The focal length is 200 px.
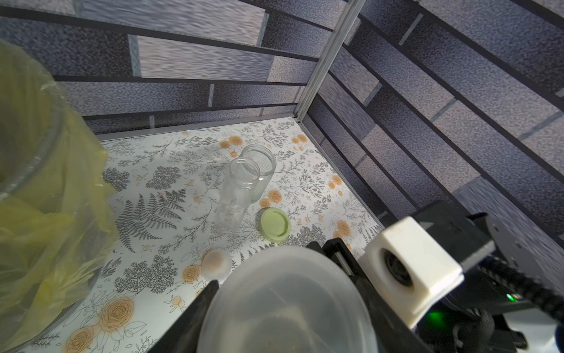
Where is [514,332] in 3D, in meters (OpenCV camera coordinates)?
(0.191, 0.122, 0.164)

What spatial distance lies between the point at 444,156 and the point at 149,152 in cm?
75.8

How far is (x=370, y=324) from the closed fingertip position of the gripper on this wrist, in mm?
38

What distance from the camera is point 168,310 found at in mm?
319

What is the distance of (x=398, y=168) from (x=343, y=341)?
66.8 cm

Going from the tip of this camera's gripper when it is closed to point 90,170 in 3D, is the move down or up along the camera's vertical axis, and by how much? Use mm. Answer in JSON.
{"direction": "up", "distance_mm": 55}

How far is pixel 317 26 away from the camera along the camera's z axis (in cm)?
61.3

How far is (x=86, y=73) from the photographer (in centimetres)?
37.0

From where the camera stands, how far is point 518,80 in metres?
0.417

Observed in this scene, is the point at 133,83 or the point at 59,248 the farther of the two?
the point at 133,83

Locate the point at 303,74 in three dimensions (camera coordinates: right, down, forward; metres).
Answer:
(0.068, -0.349, 0.732)

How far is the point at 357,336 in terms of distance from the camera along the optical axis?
0.239 feet

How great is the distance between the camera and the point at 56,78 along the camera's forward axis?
35.1 cm

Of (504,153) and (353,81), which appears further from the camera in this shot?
(353,81)

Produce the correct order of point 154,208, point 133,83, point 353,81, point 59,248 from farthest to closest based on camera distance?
1. point 353,81
2. point 133,83
3. point 154,208
4. point 59,248

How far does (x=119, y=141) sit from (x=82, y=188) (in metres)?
0.352

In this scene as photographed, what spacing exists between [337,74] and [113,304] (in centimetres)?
80.6

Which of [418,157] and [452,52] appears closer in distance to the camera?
[452,52]

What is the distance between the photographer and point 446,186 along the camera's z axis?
556 millimetres

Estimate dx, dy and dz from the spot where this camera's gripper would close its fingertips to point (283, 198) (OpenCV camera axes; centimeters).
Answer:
(-0.4, 0.9, 45.4)

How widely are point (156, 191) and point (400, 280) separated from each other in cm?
46.0

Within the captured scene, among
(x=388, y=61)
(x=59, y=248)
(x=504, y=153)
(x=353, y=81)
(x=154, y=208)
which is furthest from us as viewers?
(x=353, y=81)

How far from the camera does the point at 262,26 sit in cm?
50.8

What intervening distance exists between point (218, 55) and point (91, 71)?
0.832ft

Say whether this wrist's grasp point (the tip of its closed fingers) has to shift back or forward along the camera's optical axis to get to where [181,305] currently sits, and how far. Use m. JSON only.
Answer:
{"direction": "forward", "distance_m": 0.234}

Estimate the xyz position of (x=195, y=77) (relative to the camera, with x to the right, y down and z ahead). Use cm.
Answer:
(-22.8, -23.3, 50.3)

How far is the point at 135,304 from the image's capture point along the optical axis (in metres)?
0.307
